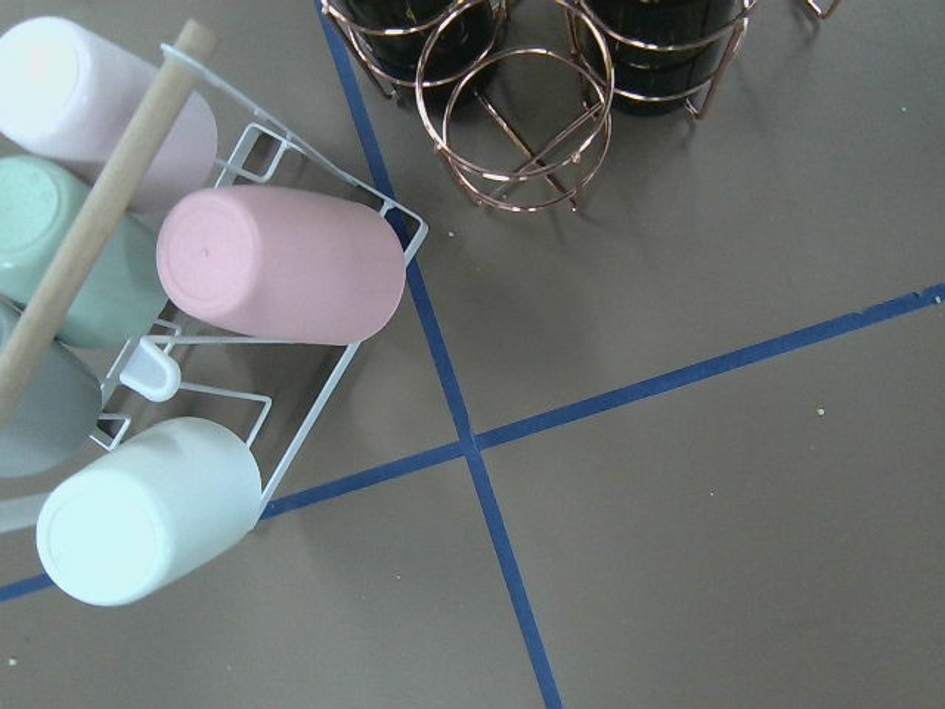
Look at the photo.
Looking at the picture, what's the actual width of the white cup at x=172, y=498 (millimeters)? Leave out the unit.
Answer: 59
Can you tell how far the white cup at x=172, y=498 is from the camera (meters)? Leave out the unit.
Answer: 0.276
